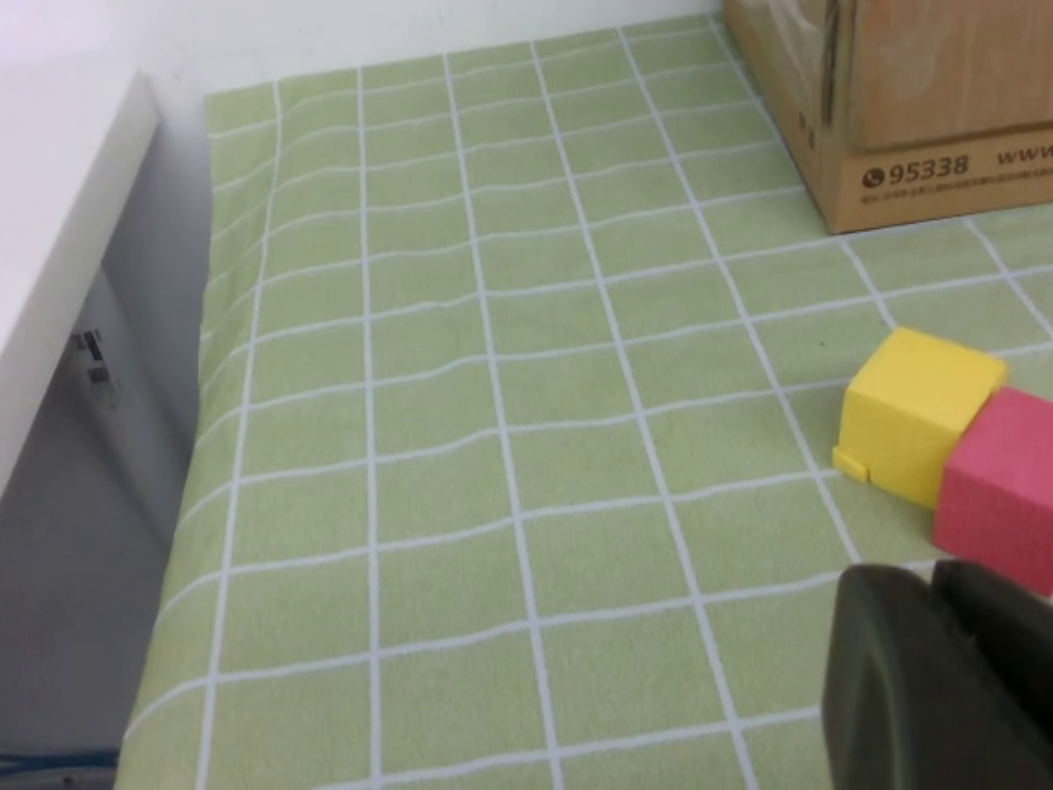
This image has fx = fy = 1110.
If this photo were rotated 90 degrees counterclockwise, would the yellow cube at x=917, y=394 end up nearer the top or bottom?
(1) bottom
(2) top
2
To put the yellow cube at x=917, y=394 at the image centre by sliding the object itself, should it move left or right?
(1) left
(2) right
1
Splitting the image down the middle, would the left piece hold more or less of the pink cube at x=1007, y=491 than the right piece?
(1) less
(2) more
1
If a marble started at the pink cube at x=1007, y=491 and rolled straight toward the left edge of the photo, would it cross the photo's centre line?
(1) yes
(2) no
1
